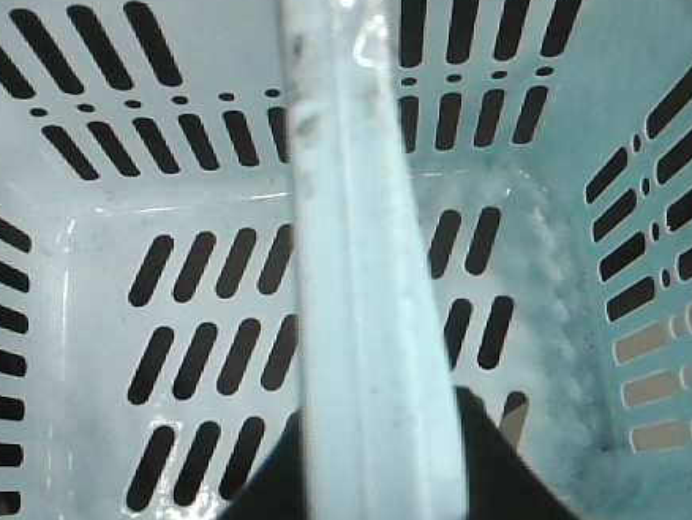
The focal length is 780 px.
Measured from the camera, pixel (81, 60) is 26 centimeters away.
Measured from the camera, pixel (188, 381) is 34 centimeters away.
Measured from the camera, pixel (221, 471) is 33 centimeters away.
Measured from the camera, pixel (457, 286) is 34 centimeters away.
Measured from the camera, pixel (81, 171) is 33 centimeters away.
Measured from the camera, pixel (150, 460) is 33 centimeters away.
